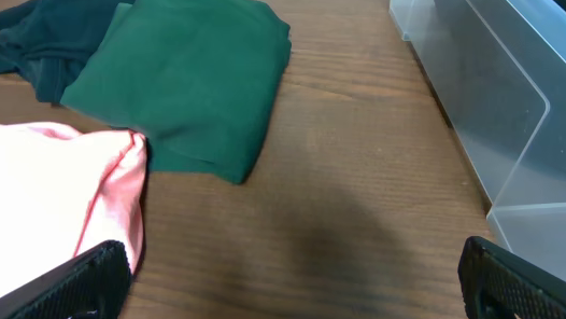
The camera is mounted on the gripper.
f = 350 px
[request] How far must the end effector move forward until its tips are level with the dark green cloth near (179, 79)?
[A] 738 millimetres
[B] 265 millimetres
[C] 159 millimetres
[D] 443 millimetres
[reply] C
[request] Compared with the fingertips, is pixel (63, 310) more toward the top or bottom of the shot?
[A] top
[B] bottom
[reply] B
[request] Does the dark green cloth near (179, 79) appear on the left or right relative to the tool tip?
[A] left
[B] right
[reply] A
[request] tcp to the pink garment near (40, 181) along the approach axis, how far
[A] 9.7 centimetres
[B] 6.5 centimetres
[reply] A
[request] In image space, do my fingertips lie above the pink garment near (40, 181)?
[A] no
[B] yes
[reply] A
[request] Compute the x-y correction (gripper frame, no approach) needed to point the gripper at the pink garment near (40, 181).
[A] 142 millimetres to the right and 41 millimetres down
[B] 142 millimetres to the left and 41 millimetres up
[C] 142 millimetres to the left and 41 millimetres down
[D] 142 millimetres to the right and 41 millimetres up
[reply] C
